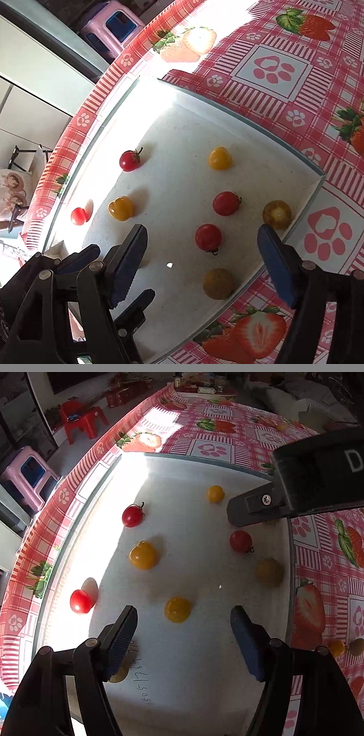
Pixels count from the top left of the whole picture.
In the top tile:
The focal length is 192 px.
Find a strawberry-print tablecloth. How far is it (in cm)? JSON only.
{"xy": [346, 96], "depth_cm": 14.2}
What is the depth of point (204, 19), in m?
0.213
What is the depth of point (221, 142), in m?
0.172
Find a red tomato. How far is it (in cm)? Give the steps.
Location: (209, 238)
Edge pixels: (194, 232), (221, 243)
Apparent size = √((221 − 194)² + (243 − 232)²) = 29 px
Real size ≈ 2.3 cm
Distance = focal length × real size ÷ apparent size = 192 × 2.3 ÷ 29 = 15.2 cm
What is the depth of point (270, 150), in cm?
14.9
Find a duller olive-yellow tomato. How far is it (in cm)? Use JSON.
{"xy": [218, 284], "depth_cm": 12.9}
